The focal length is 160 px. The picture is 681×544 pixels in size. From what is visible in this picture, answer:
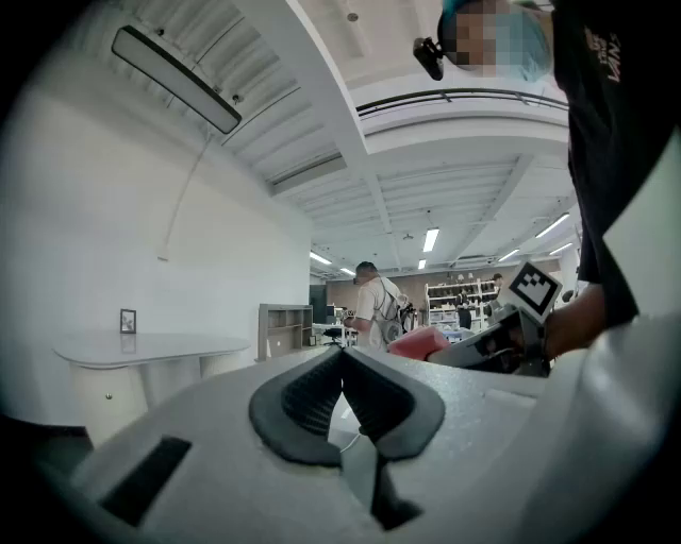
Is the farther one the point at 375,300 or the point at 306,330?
the point at 306,330

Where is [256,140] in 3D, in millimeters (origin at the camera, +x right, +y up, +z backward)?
(-880, 1356, -1321)

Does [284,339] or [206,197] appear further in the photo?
[284,339]

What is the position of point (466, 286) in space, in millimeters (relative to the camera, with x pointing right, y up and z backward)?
(4284, -602, -4635)

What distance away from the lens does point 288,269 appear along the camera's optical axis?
222.9 cm

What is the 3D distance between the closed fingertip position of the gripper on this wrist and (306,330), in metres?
2.366

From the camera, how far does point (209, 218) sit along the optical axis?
1205mm

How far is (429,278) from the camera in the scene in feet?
17.107

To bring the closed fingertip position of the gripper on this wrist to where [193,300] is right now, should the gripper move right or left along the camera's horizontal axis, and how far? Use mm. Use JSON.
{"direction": "left", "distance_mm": 1205}

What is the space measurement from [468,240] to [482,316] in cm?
304.6

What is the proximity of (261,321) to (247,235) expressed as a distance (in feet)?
3.168

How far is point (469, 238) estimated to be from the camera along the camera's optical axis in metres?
3.472

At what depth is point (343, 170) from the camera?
5.227 feet

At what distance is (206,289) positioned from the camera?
1156 mm

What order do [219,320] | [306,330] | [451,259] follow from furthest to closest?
[451,259], [306,330], [219,320]

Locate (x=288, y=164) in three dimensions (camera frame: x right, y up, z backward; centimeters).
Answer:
(-62.7, 128.0, -171.4)

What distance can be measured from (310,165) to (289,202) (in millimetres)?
795

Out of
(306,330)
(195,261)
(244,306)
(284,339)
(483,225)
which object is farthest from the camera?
(483,225)

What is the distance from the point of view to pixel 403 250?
449.5 cm

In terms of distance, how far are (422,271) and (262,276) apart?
5.109m

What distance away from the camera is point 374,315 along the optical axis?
1.243 m

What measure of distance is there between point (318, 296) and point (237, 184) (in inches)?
85.36

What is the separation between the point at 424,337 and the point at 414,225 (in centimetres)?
351.6

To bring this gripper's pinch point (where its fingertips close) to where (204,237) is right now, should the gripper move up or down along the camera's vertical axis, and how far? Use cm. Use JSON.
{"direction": "up", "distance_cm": 33.1}

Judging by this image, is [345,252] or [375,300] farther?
[345,252]

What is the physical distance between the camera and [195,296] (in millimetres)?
1050

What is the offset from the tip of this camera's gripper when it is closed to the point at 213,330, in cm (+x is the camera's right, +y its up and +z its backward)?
(-112.1, -49.5, -103.6)
